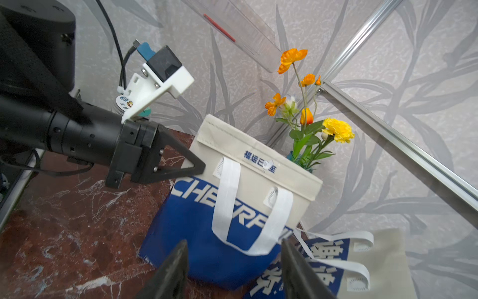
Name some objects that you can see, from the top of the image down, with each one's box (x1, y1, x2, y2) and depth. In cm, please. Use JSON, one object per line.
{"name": "orange and yellow flower", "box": [278, 48, 307, 74], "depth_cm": 37.7}
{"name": "orange and yellow flower", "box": [300, 74, 315, 87], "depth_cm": 46.0}
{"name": "orange and yellow flower", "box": [265, 93, 286, 116], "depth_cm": 56.3}
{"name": "orange and yellow flower", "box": [300, 108, 313, 125], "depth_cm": 43.7}

